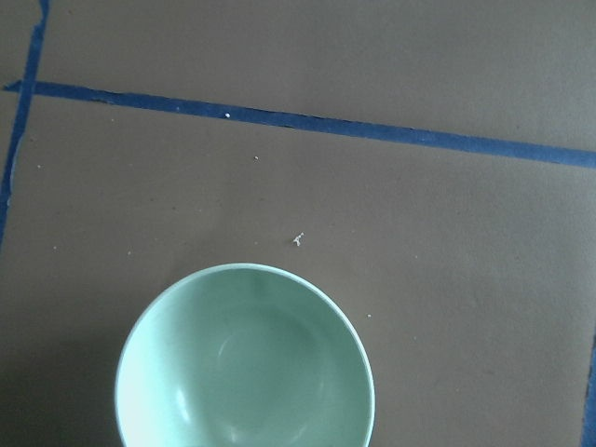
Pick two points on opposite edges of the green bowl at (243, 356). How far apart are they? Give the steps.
Real size ≈ 12.7 cm
Edges: (121, 355), (365, 355)
Apparent size = 365 - 121 = 244 px
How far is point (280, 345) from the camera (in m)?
0.27
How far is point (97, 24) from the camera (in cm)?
29.9
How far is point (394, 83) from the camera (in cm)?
27.5
